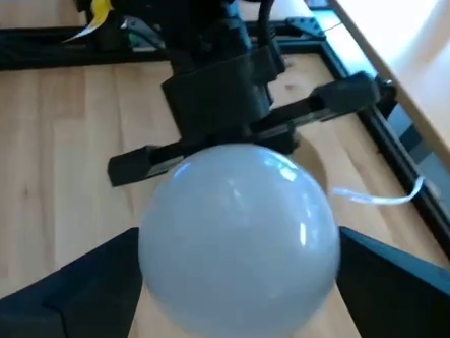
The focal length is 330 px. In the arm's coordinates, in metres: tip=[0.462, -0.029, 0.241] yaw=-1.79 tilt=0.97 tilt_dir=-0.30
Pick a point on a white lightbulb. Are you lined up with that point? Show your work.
White lightbulb: at (233, 249)
Going straight down, the gripper lands at: (241, 241)
Offset right in the picture ≈ -0.007 m
Offset up in the picture ≈ -0.012 m
Picture right, in the arm's axes = (cos(yaw), sin(yaw)) = (cos(-1.79), sin(-1.79)) = (-0.217, -0.976)
Picture up, in the arm's axes = (-sin(yaw), cos(yaw)) = (0.976, -0.217)
Move = offset right × picture right + offset up × picture up = -0.007 × (-0.217, -0.976) + (-0.012) × (0.976, -0.217) = (-0.010, 0.009) m
Target = tip + move = (0.462, -0.029) + (-0.010, 0.009) = (0.452, -0.020) m
Length of the move = √((-0.010)² + 0.009²) = 0.013 m
Lined up (within 0.02 m)? 0.013 < 0.02, so yes
